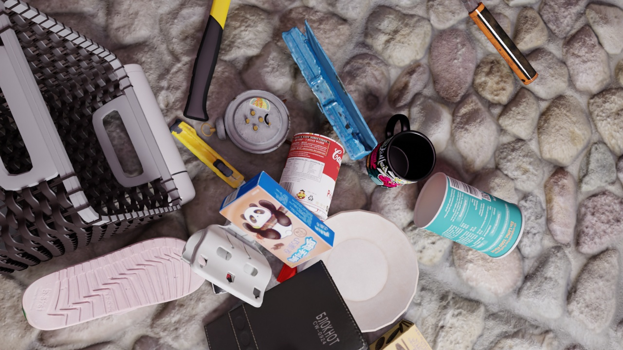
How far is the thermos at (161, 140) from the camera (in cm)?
68.3
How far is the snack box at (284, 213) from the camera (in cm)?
64.8
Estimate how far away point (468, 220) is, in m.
0.698
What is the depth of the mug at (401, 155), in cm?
73.7
